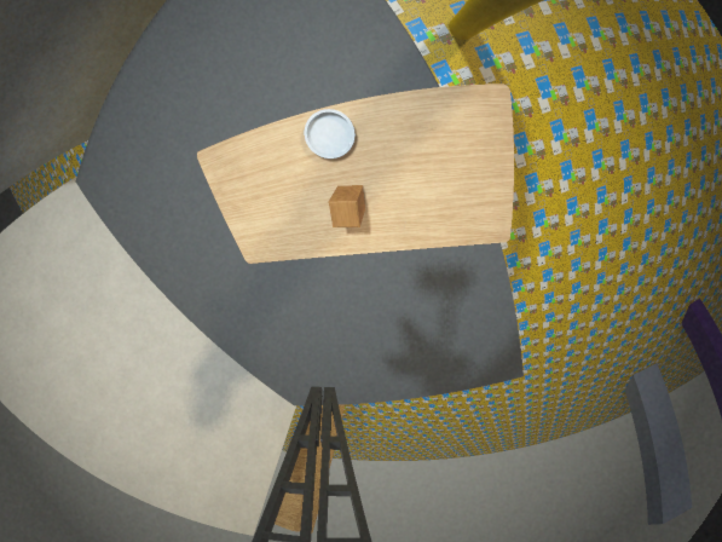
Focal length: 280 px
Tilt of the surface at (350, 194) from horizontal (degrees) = 90
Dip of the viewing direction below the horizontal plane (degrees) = 49
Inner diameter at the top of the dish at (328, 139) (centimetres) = 5
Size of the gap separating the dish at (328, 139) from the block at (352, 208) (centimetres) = 4
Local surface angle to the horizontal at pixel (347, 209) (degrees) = 0
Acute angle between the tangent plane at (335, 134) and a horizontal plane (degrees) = 0
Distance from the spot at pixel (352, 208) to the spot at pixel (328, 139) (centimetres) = 9
